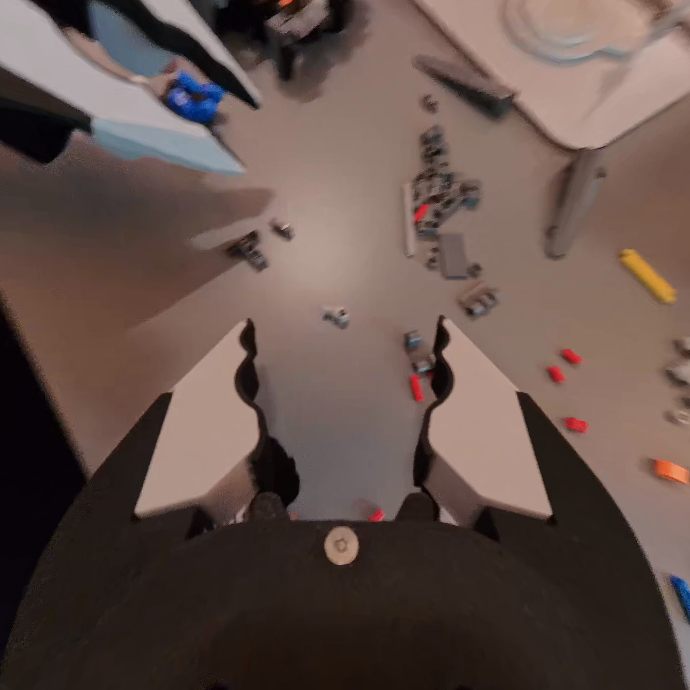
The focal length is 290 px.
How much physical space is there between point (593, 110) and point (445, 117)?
0.398 ft

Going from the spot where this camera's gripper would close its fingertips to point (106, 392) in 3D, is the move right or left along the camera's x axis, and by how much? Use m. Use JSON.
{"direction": "left", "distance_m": 0.136}

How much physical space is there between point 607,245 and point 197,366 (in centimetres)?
27.3

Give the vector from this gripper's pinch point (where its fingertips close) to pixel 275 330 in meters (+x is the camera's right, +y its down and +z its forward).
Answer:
(-0.044, 0.006, 0.027)

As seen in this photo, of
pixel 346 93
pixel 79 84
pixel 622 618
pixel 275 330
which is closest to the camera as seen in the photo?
pixel 622 618

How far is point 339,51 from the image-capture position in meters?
0.236

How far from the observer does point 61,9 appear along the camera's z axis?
13.1 cm

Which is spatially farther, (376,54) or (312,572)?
(376,54)

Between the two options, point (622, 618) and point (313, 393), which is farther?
point (313, 393)

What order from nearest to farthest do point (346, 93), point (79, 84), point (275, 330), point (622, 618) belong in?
point (622, 618) < point (79, 84) < point (275, 330) < point (346, 93)

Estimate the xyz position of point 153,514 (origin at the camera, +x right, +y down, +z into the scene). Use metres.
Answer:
(-0.038, 0.034, 0.057)

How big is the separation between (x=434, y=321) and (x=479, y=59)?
23.2cm

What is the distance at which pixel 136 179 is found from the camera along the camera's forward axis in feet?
0.648

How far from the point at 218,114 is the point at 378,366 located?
0.218 metres

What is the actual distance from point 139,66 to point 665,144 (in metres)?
0.379

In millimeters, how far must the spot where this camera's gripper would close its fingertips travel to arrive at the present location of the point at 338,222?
84

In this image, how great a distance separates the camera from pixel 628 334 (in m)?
0.192

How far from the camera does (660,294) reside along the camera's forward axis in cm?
19.6

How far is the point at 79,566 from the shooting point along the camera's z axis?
0.050 meters

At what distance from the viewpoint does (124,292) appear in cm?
17.9

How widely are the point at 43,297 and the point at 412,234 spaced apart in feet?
0.767

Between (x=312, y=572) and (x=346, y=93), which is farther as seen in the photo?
(x=346, y=93)

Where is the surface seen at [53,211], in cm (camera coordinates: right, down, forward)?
(-18.9, -8.7, 18.8)

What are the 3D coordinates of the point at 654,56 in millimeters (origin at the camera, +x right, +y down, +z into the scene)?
(267, -249, 250)

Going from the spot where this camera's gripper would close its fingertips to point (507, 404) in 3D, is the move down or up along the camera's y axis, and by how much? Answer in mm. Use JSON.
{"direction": "down", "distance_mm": 32}

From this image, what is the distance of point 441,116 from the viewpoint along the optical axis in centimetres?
22.7

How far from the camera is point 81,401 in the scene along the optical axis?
16.3cm
